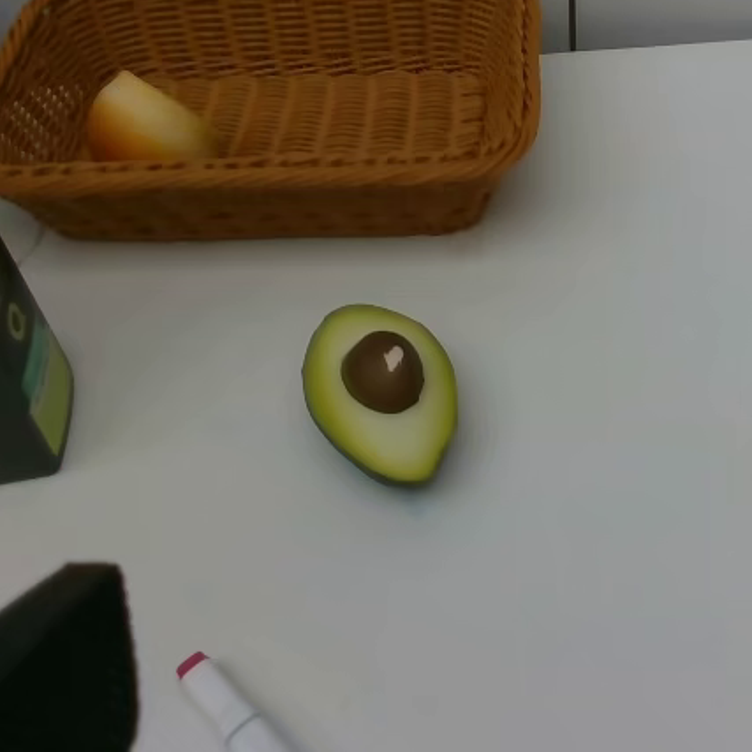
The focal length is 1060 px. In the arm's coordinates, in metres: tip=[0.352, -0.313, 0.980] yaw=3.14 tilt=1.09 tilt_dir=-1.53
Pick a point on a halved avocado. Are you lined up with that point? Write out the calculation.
Halved avocado: pixel (381, 383)
Spot straight below the gripper: below the image
Error right in the image ≈ -0.071 m
Error up in the image ≈ 0.215 m
Image right, in the arm's axes = (cos(yaw), sin(yaw)) = (cos(3.14), sin(3.14)) = (-1.000, 0.002)
Image up, in the arm's axes = (-sin(yaw), cos(yaw)) = (-0.002, -1.000)
Move = error right * image right + error up * image up = -0.071 * (-1.000, 0.002) + 0.215 * (-0.002, -1.000) = (0.071, -0.215) m
Goal = tip + move = (0.352, -0.313) + (0.071, -0.215) = (0.423, -0.528) m
Distance to move = sqrt(0.071^2 + (-0.215)^2) = 0.226 m
Lined up (within 0.02 m)? 0.226 >= 0.02, so no
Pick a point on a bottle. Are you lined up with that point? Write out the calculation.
Bottle: pixel (4, 377)
Spot straight below the gripper: below the image
Error right in the image ≈ -0.217 m
Error up in the image ≈ 0.208 m
Image right, in the arm's axes = (cos(yaw), sin(yaw)) = (cos(3.14), sin(3.14)) = (-1.000, 0.002)
Image up, in the arm's axes = (-sin(yaw), cos(yaw)) = (-0.002, -1.000)
Move = error right * image right + error up * image up = -0.217 * (-1.000, 0.002) + 0.208 * (-0.002, -1.000) = (0.217, -0.208) m
Goal = tip + move = (0.352, -0.313) + (0.217, -0.208) = (0.569, -0.521) m
Distance to move = sqrt(0.217^2 + (-0.208)^2) = 0.301 m
Lined up (within 0.02 m)? 0.301 >= 0.02, so no
